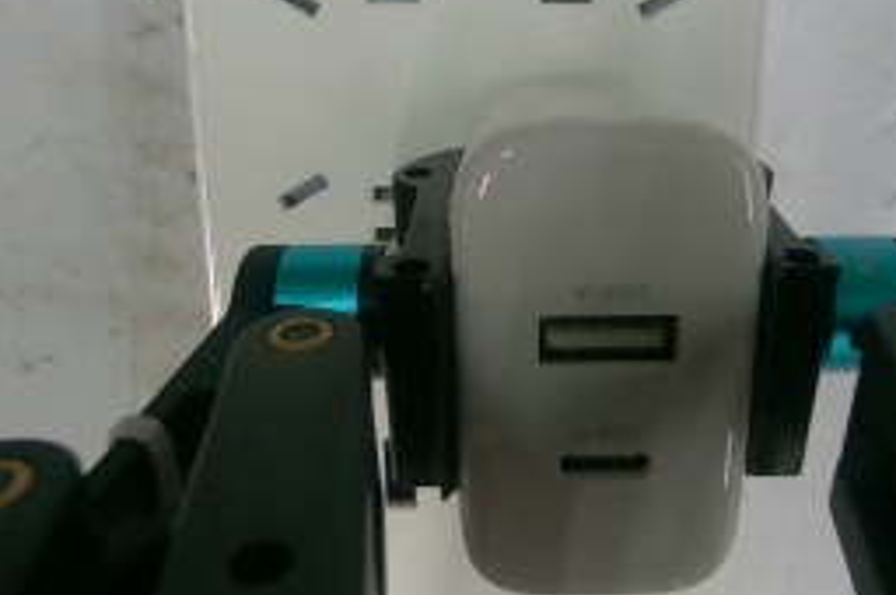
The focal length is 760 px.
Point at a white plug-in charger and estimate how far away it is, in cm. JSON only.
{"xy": [610, 211], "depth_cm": 8.4}
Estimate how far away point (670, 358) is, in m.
0.088
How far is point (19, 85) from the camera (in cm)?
13.8
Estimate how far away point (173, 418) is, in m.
0.076
